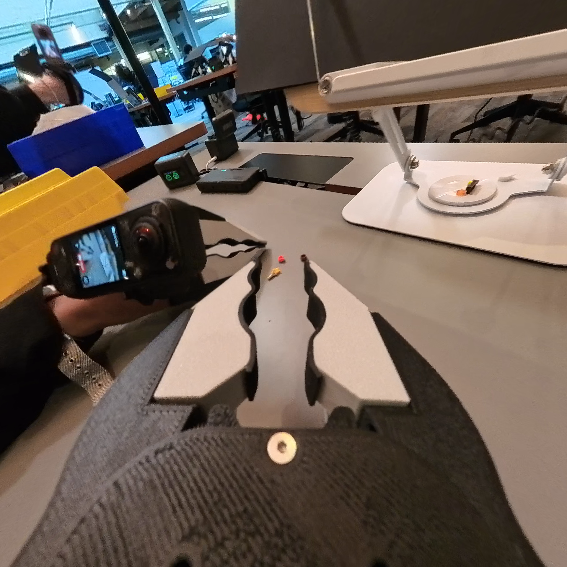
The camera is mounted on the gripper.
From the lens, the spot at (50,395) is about 22.7 centimeters away.
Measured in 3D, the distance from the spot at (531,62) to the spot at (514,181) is 18.4 centimeters.
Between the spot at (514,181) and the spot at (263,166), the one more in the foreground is the spot at (514,181).
